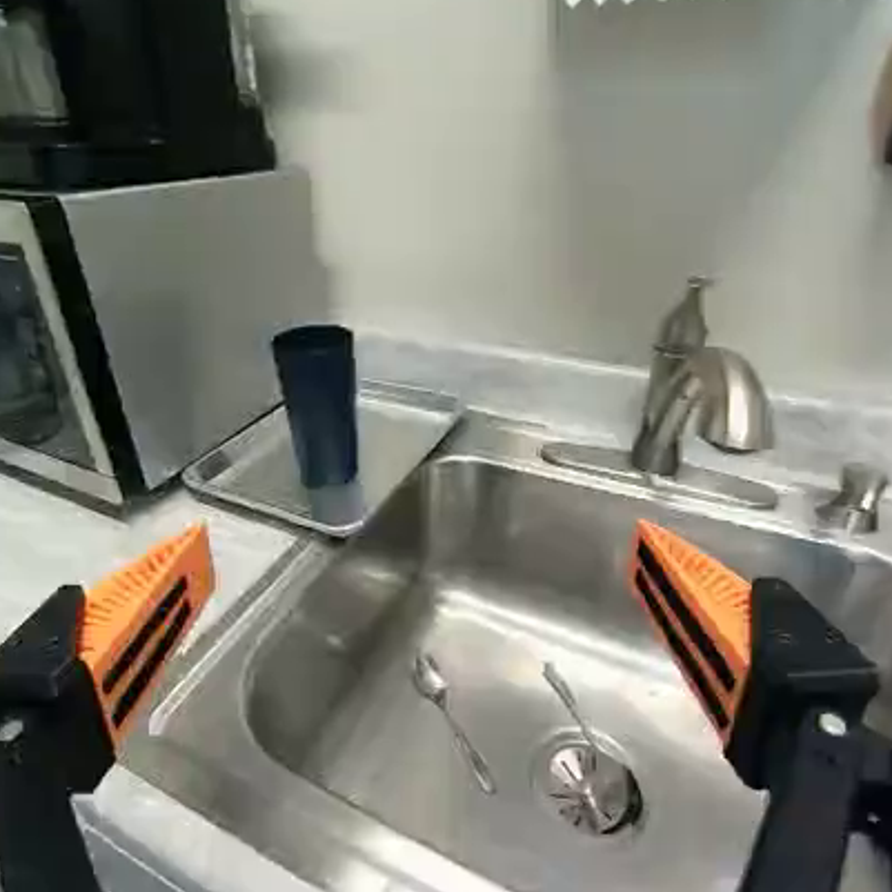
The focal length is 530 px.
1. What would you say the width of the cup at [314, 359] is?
72 millimetres
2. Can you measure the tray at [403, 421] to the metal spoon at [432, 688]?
332 millimetres
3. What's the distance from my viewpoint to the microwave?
456 millimetres
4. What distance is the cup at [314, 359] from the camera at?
523 millimetres
